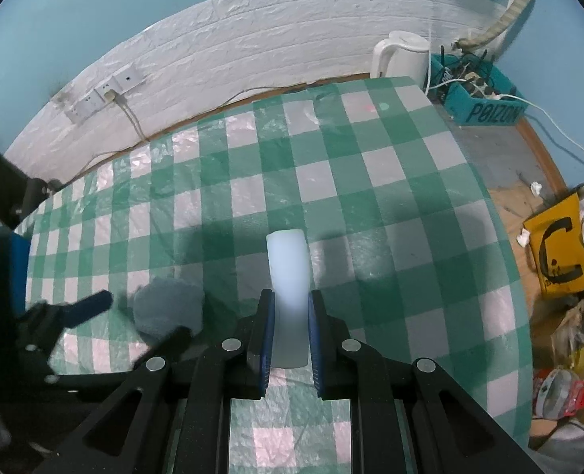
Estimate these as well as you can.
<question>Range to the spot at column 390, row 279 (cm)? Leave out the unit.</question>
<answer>16.5</answer>
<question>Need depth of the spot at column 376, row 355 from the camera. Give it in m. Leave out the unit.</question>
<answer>0.071</answer>
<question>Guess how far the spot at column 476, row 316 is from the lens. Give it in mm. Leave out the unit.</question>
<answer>135</answer>
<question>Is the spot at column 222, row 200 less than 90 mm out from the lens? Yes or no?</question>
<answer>No.</answer>
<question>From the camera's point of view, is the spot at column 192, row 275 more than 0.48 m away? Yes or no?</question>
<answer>No.</answer>
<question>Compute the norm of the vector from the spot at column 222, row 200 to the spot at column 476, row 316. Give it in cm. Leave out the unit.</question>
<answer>22.7</answer>
